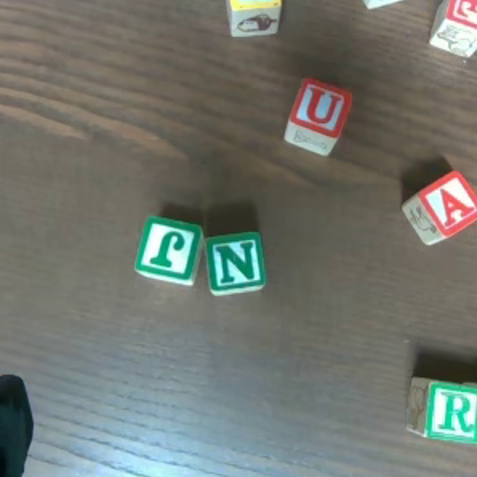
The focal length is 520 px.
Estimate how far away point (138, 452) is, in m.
0.28
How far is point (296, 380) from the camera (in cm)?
29.4
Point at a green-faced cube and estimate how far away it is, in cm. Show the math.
Location: (170, 240)
Edge pixels: (163, 279), (176, 221)
Size in the image = sqrt((176 - 163)^2 + (279 - 221)^2) = 59 px
Actual size: about 3.1 cm
Depth = focal length * actual size / size in the image = 520 * 3.1 / 59 = 27.3 cm
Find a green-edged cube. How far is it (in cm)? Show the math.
Location: (444, 404)
Edge pixels: (441, 439), (450, 383)
Size in the image = sqrt((450 - 441)^2 + (439 - 383)^2) = 57 px
Actual size: about 2.9 cm
Depth = focal length * actual size / size in the image = 520 * 2.9 / 57 = 26.5 cm
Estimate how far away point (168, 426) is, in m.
0.28
